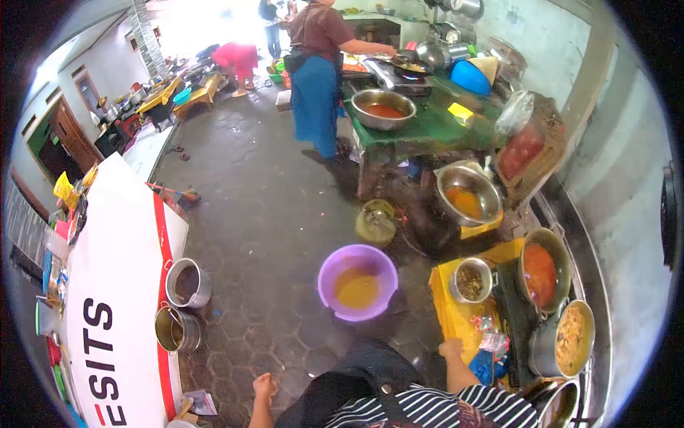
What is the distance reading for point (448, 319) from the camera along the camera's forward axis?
0.923 meters

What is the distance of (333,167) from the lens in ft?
5.858

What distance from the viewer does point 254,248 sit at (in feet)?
4.754

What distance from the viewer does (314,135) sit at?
1.651 m

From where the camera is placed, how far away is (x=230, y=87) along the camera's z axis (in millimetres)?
2488

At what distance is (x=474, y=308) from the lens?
2.908 feet

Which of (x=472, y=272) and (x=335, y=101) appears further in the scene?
(x=335, y=101)

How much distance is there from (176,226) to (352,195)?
142.1cm

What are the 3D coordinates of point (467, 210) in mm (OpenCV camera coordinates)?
(726, -41, 1120)

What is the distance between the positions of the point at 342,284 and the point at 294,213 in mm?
662

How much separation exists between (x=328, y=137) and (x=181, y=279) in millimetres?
1453

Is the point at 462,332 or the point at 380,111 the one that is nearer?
the point at 462,332

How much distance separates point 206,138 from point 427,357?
294.5 cm

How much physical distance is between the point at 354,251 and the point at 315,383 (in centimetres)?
101.1

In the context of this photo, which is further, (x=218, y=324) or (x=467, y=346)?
(x=218, y=324)

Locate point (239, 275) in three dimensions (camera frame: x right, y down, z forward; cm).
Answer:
(-69.6, 38.8, 133.8)

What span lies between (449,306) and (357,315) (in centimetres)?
48.0

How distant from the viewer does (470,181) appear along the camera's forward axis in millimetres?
1056

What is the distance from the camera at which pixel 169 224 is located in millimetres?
1257

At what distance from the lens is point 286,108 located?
2.093 metres

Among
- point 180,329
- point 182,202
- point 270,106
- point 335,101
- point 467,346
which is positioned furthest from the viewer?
point 270,106

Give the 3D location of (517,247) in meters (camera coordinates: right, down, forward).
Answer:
(1.077, 0.181, 1.021)

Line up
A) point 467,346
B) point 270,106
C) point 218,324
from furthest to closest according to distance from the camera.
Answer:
point 270,106 → point 218,324 → point 467,346
